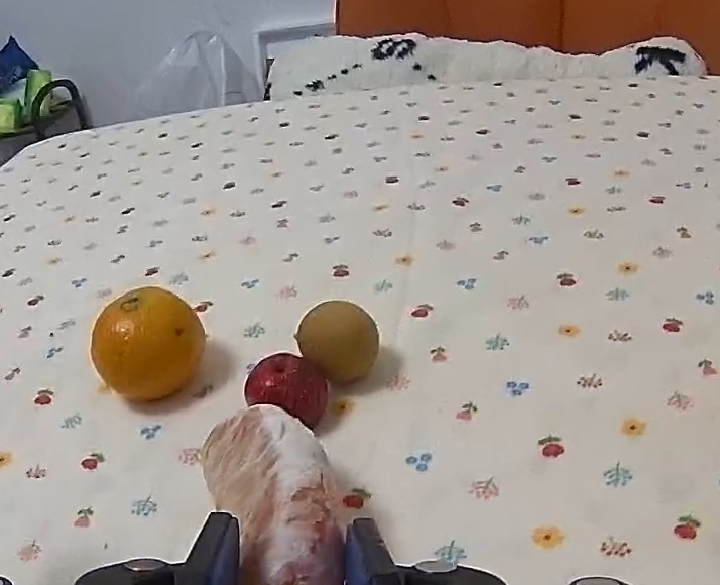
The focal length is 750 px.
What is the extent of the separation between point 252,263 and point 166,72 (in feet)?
4.319

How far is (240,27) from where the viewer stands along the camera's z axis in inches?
66.86

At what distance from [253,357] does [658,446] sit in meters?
0.139

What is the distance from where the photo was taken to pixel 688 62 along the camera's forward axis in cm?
59.7

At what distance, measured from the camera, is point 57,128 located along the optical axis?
5.805 ft

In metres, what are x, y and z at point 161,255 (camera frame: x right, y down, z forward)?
(-0.091, -0.018, 0.338)

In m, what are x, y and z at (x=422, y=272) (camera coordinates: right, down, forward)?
(0.024, -0.008, 0.291)

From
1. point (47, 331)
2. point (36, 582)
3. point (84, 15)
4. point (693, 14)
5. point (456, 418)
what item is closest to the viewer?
point (36, 582)

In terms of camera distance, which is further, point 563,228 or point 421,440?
point 563,228

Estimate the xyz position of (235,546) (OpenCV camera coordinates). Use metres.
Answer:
(-0.021, 0.043, 0.122)

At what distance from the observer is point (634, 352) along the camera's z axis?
0.764ft

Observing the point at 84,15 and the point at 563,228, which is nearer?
the point at 563,228

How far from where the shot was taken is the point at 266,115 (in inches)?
19.02

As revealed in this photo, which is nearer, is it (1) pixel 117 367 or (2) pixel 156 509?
(2) pixel 156 509

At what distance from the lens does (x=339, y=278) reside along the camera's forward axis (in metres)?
0.295

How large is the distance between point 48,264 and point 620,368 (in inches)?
10.63

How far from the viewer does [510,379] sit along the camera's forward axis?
0.757ft

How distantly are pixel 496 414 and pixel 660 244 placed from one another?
0.117 meters

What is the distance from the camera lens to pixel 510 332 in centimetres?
25.2

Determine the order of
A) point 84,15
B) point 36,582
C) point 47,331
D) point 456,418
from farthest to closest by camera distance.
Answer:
point 84,15 > point 47,331 > point 456,418 > point 36,582

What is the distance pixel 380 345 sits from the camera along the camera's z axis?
25.5 cm

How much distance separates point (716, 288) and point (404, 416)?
127 millimetres

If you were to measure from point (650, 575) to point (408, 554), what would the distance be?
61 millimetres
